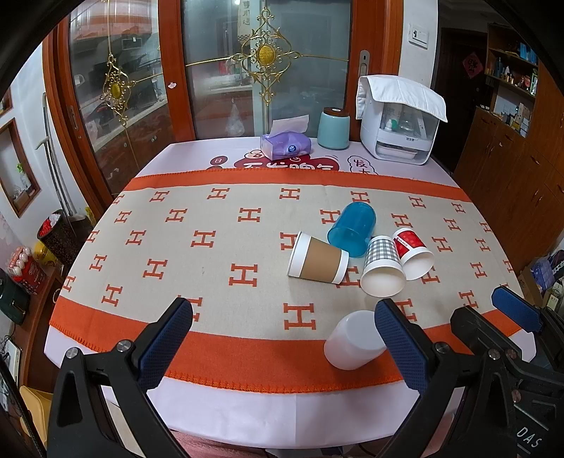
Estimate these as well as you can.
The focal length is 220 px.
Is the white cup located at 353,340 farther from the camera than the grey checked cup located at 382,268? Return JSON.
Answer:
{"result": false}
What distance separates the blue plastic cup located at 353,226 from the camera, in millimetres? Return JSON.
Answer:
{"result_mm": 343}
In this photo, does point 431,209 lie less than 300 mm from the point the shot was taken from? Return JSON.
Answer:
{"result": false}
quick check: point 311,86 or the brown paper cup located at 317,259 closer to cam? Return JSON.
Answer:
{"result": "brown paper cup located at 317,259"}
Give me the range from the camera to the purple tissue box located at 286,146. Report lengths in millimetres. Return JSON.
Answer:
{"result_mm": 594}
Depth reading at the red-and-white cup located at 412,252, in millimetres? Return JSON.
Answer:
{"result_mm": 300}
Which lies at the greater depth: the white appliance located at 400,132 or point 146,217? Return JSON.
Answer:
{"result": "white appliance located at 400,132"}
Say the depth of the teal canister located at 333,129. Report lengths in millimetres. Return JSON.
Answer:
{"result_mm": 622}
